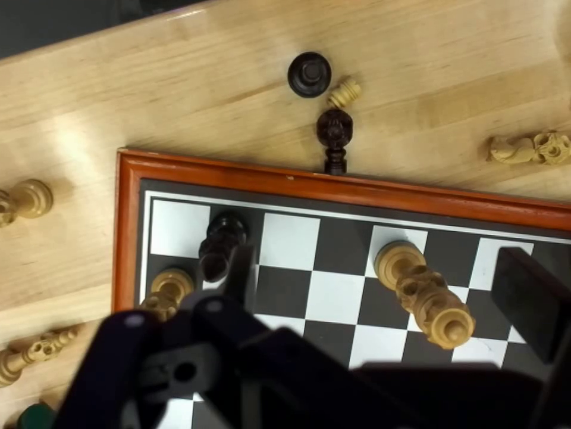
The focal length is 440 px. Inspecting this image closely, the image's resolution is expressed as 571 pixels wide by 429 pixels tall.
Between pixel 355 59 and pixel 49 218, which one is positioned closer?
pixel 355 59

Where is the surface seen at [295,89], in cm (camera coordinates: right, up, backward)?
(0.7, 8.6, -30.0)

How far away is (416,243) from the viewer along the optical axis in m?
0.317

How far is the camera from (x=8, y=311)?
355 mm

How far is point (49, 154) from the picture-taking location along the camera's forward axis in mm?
328

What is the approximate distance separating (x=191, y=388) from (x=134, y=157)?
0.234 metres

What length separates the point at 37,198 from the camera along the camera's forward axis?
323 mm

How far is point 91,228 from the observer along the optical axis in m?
0.339

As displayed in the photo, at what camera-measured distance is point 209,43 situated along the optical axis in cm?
30.9

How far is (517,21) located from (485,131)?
7.8 cm

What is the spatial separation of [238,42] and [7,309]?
0.909 feet

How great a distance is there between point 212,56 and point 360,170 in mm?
134

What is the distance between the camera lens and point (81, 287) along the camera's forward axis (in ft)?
1.145

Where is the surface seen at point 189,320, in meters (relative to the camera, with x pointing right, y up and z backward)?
(-0.025, -0.027, -0.112)

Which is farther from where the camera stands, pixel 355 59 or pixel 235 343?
pixel 355 59

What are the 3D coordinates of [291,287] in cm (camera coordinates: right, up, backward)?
(0.4, -5.5, -32.7)

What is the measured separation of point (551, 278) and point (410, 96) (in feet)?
0.691

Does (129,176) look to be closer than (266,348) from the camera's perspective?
No

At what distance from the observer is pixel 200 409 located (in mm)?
350

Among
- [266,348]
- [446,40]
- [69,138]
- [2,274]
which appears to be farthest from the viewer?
[2,274]

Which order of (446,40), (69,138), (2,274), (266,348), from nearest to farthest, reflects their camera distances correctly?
(266,348), (446,40), (69,138), (2,274)

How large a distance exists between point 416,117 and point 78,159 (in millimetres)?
250

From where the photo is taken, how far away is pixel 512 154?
30.1 centimetres
